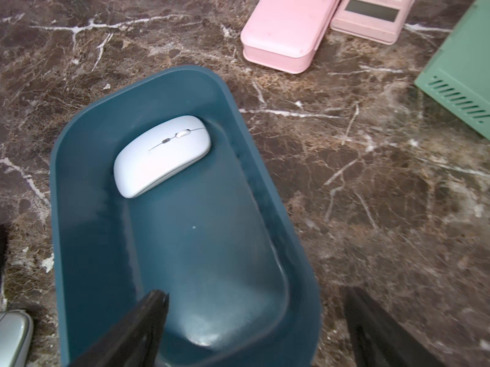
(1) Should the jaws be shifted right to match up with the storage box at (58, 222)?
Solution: no
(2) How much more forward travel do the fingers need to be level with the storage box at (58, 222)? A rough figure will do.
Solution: approx. 7 centimetres
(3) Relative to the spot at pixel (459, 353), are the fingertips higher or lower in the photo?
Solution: higher
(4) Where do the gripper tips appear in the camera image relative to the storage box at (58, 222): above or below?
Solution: below
